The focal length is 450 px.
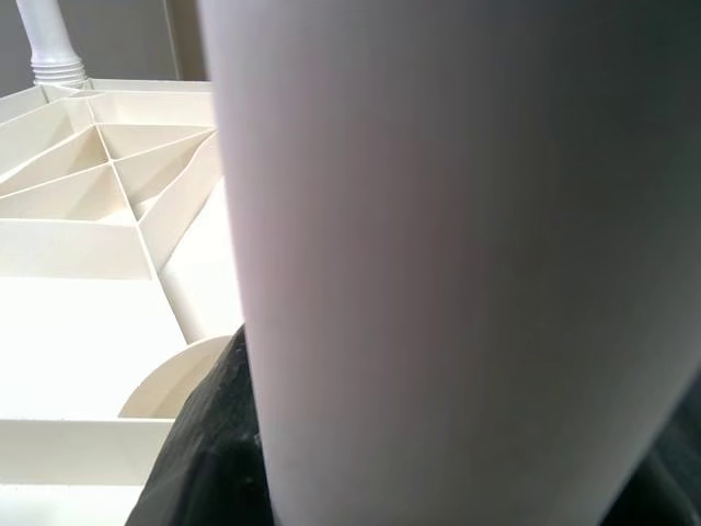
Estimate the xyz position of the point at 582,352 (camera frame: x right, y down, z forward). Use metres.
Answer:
(0.028, 0.011, 0.053)

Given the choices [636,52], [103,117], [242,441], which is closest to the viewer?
[636,52]

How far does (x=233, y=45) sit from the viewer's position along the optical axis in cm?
4.5

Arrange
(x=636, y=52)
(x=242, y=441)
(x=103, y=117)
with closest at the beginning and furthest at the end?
(x=636, y=52), (x=242, y=441), (x=103, y=117)

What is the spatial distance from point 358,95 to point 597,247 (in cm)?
2.9

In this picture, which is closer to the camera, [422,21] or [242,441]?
[422,21]

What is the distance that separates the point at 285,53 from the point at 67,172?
333 millimetres

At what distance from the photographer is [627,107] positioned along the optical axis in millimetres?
39

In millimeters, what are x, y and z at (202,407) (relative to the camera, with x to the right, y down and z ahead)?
(-21, 21, 63)

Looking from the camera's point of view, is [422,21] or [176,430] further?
[176,430]

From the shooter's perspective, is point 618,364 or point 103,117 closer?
point 618,364

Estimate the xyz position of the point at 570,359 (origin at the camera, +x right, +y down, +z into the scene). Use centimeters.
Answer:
(2.6, 1.2, 5.3)

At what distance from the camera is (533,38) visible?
3.8 centimetres

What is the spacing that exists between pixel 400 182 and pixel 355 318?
0.017m

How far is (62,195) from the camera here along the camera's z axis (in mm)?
268

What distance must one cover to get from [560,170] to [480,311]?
17 millimetres

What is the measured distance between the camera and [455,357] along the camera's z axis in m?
0.053

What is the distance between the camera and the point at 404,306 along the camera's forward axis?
0.050 meters

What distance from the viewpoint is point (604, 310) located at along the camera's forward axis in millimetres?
50

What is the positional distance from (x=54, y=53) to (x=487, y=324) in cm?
55.3

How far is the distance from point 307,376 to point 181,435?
2.1 cm

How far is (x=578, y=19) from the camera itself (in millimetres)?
36

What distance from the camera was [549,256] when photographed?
0.150ft
